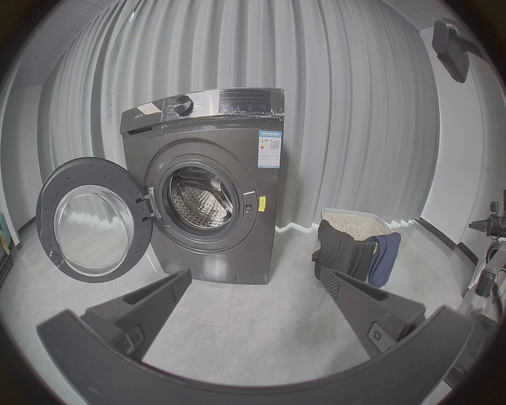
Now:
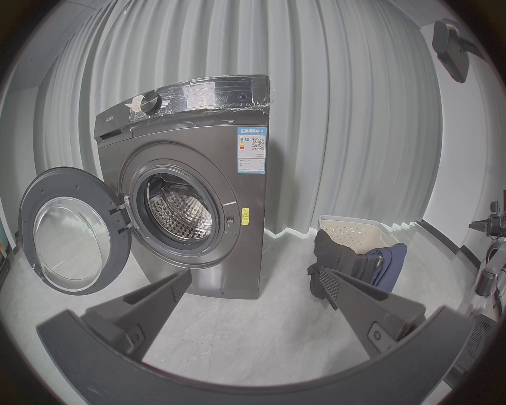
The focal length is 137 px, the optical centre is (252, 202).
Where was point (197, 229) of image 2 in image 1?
[209, 221]
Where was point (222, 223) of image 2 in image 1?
[241, 210]
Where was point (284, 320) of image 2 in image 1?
[292, 303]
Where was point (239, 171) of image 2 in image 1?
[259, 165]
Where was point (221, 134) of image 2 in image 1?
[245, 135]
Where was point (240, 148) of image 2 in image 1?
[261, 147]
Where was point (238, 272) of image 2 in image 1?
[252, 256]
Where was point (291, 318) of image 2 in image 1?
[298, 302]
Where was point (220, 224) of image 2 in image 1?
[240, 211]
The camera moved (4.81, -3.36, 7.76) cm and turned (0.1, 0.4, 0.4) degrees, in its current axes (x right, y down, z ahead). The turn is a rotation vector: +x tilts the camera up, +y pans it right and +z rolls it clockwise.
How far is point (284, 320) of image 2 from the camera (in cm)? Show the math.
Same point in image 1: (292, 303)
Lens distortion: too large to triangulate
Estimated depth: about 48.3 cm
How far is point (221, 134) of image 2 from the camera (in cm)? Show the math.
Same point in image 1: (245, 135)
Lens distortion: too large to triangulate
Estimated depth: about 29.5 cm
